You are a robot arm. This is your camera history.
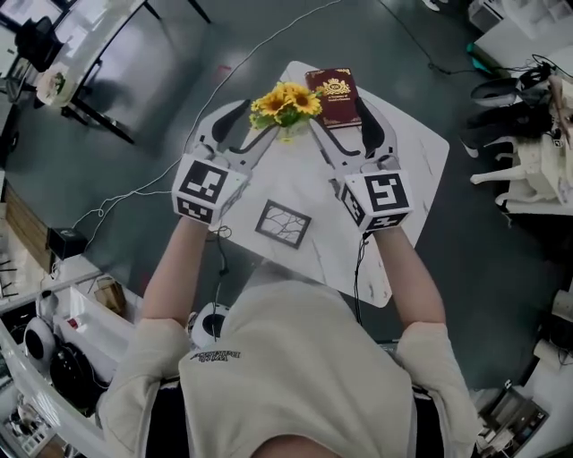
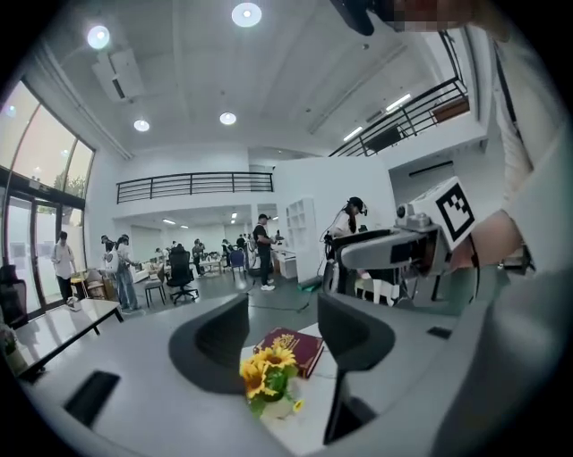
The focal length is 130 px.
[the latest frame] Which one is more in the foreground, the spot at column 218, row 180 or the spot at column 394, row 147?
the spot at column 394, row 147
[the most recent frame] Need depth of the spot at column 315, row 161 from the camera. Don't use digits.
two hundred seventy-seven centimetres
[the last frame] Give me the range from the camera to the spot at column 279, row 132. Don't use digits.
five hundred seventeen centimetres
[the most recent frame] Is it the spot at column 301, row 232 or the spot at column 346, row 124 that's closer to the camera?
the spot at column 301, row 232
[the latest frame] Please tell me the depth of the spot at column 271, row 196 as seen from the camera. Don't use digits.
five hundred ten centimetres
